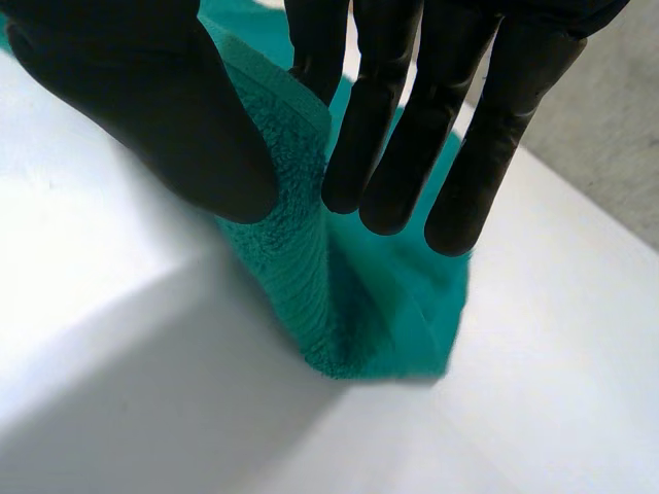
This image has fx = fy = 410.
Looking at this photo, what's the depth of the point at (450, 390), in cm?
Approx. 21.2 centimeters.
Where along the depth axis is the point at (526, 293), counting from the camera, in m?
Approx. 0.316 meters.
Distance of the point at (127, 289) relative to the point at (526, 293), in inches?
Approx. 11.1 inches.
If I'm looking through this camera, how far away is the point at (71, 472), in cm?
Approx. 12.2 centimeters.
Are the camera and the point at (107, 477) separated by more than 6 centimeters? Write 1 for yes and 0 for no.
1
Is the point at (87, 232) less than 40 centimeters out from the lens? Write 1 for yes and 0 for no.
1
